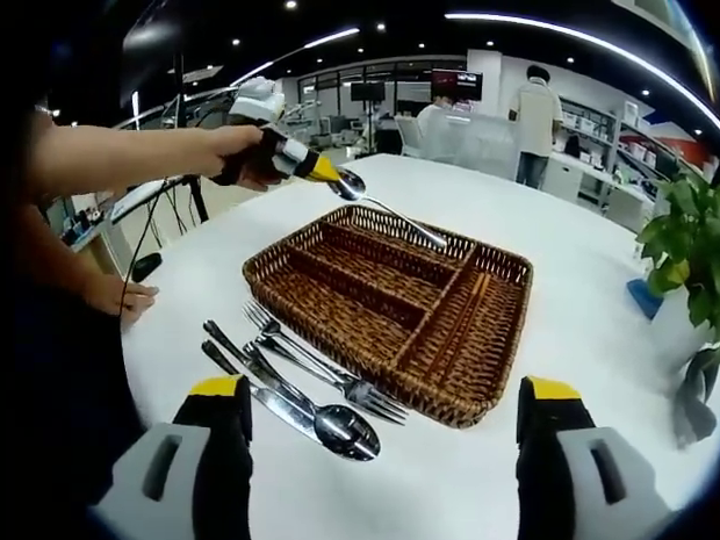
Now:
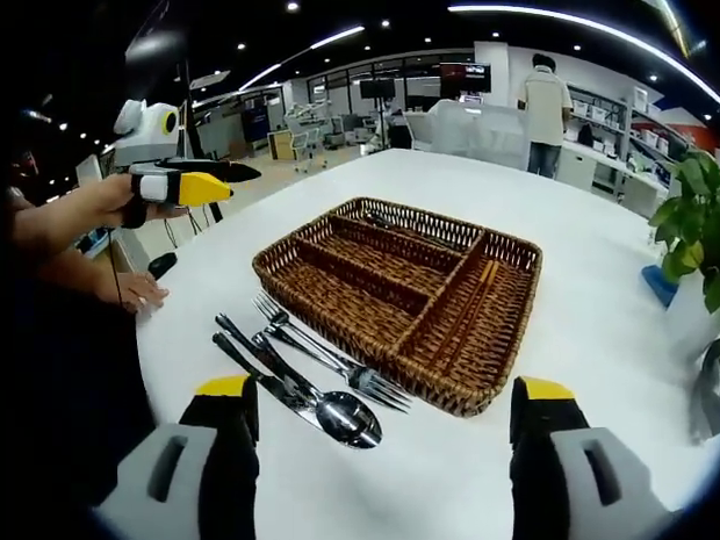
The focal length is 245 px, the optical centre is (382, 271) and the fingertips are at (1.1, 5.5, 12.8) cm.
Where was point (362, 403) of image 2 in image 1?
[359, 415]
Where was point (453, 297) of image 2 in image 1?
[445, 310]
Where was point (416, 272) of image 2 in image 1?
[408, 283]
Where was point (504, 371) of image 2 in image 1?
[499, 384]
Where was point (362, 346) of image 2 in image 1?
[360, 360]
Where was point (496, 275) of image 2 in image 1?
[487, 288]
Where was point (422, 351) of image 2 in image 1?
[417, 364]
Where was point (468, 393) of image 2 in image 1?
[467, 406]
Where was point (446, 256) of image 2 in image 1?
[439, 268]
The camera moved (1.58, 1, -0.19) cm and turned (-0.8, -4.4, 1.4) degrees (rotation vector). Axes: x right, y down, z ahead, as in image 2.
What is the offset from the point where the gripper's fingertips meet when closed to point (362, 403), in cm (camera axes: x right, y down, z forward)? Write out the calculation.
Match in image 1: (359, 415)
Lens distortion: noticeable, but triangulation still works here
Corrected for the turn = (359, 415) rotated by (0.8, 4.4, -1.4) degrees = (381, 410)
Shift in x = 381 − 362 = 19 px
Pixels from centre = 381 − 382 = -1 px
Depth = (focal length × move right − pixels from centre × move ahead) / shift = (245 × 1.58 − (-1) × (-0.19)) / 19 = (387.1 − 0.19) / 19 = 386.91 / 19 = 20.4 cm
Right of the camera ≈ -1.8 cm
Down from the camera ≈ 12.3 cm
From the fingertips = (right, down, depth) − fingertips = (-1.8, 12.3, 20.4) − (1.1, 5.5, 12.8) = (-2.9, 6.8, 7.6) cm
Would the fingertips close on that exact spot? no
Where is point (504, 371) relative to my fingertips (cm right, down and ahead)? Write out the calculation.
Match in image 1: (499, 384)
Lens distortion: too large to triangulate
Depth ≈ 16.8 cm
Right of the camera ≈ 9.8 cm
Down from the camera ≈ 8.0 cm
From the fingertips = (right, down, depth) − fingertips = (9.8, 8.0, 16.8) − (1.1, 5.5, 12.8) = (8.7, 2.5, 4.0) cm
Would the fingertips close on that exact spot? no
